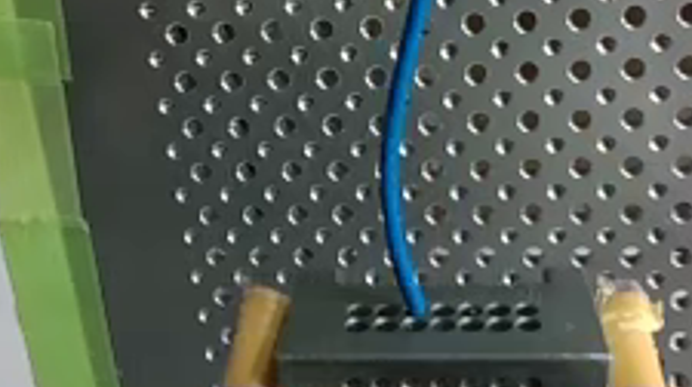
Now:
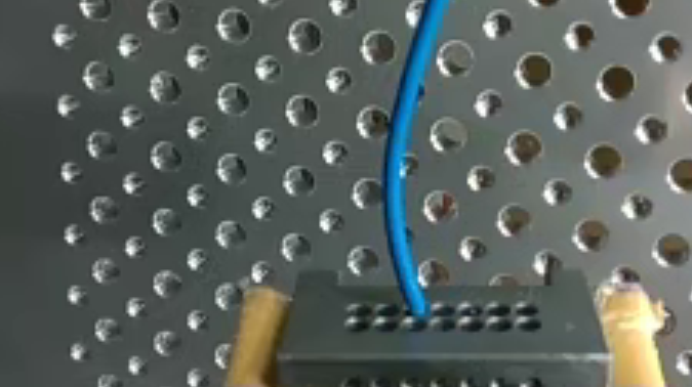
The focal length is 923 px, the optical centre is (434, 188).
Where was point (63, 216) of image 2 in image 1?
[180, 224]
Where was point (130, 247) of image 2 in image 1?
[230, 236]
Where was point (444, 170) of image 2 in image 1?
[431, 145]
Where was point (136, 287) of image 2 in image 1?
[238, 262]
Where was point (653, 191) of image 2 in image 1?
[562, 134]
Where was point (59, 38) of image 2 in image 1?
[161, 107]
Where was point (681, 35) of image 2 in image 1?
[560, 37]
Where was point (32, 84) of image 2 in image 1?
[146, 141]
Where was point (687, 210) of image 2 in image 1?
[585, 141]
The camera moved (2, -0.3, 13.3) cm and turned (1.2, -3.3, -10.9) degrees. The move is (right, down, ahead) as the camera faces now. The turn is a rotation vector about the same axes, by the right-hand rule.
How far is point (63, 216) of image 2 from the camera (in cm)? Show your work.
Match in image 1: (180, 224)
Lens distortion: small
Without the rotation = (180, 224) rotated by (-1.2, 3.3, 10.9) degrees = (232, 200)
Shift in x = 232 - 63 = 169 px
Pixels from centre = 232 - 434 = -202 px
Depth = (focal length * move right - pixels from centre * move ahead) / shift = (923 * 2 - (-202) * 13.3) / 169 = (1846 - (-2686.6)) / 169 = 4532.6 / 169 = 26.8 cm
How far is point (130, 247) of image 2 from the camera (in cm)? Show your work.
Match in image 1: (230, 236)
Lens distortion: small
Without the rotation = (230, 236) rotated by (-1.2, 3.3, 10.9) degrees = (278, 221)
Shift in x = 278 - 130 = 148 px
Pixels from centre = 278 - 434 = -156 px
Depth = (focal length * move right - pixels from centre * move ahead) / shift = (923 * 2 - (-156) * 13.3) / 148 = (1846 - (-2074.8)) / 148 = 3920.8 / 148 = 26.5 cm
